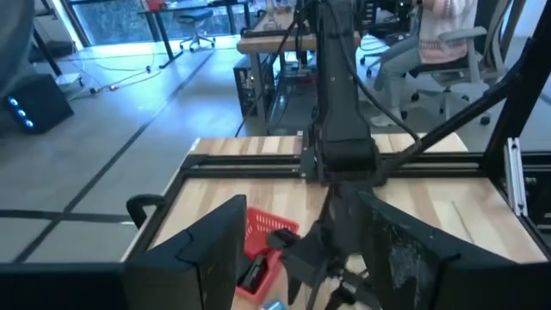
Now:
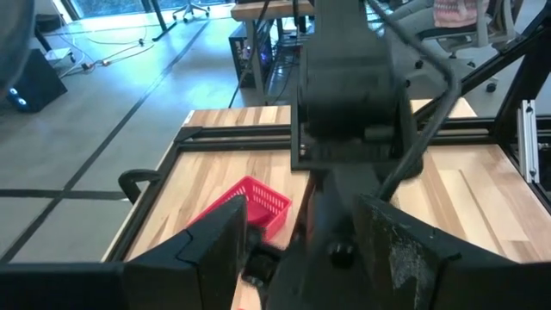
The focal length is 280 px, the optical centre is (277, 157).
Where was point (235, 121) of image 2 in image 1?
[239, 150]
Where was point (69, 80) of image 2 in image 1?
[76, 103]
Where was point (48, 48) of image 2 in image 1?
[59, 73]
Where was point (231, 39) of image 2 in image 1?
[235, 69]
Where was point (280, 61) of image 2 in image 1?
[281, 91]
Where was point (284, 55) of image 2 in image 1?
[286, 85]
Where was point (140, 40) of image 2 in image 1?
[148, 67]
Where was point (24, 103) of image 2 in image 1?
[31, 125]
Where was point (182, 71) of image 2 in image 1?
[187, 98]
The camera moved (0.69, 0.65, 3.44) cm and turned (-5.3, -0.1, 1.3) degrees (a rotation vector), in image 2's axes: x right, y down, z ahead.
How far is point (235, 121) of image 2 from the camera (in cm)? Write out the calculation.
Same point in image 1: (239, 150)
Lens distortion: small
With the camera's turn undone = (239, 150) rotated by (5.3, 0.1, -1.3) degrees = (239, 125)
Parallax in x = 239 - 235 = 4 px, too small to triangulate
Depth ≈ 76.7 cm
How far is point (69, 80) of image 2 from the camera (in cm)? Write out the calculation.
Same point in image 1: (76, 103)
Lens distortion: small
With the camera's turn undone = (76, 103) rotated by (5.3, 0.1, -1.3) degrees = (71, 80)
Parallax in x = 71 - 69 = 2 px, too small to triangulate
Depth ≈ 351.4 cm
